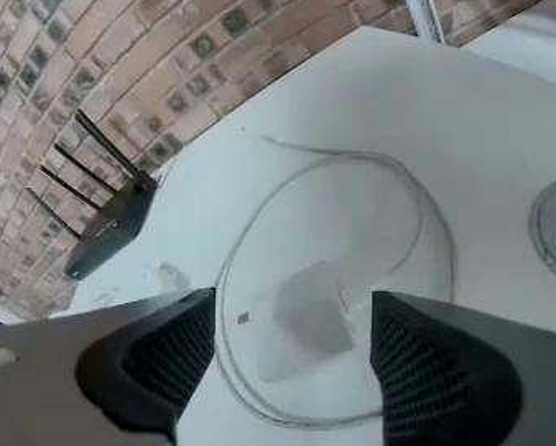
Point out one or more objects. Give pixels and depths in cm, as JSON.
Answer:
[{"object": "white charger", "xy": [310, 316], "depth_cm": 15.7}]

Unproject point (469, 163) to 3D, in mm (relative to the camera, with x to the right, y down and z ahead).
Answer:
(130, -35, 137)

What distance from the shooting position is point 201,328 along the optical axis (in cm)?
8.7

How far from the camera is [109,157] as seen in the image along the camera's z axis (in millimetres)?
559

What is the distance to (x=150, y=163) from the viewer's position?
0.586m

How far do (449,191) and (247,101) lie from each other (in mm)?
462

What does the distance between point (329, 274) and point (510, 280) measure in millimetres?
106

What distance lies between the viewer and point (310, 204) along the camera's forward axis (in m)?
0.211

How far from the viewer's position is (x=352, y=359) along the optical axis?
128 millimetres

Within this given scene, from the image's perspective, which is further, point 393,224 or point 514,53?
point 514,53

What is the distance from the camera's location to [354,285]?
0.151 m

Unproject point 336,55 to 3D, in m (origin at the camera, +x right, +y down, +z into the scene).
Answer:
(0.102, -0.296, 0.368)

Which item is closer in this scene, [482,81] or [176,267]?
[482,81]

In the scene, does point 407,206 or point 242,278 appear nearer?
point 407,206

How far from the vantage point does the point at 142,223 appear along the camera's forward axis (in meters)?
0.431

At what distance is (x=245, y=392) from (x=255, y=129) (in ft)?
1.114

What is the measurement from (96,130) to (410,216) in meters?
0.509

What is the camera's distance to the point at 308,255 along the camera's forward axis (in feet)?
0.607
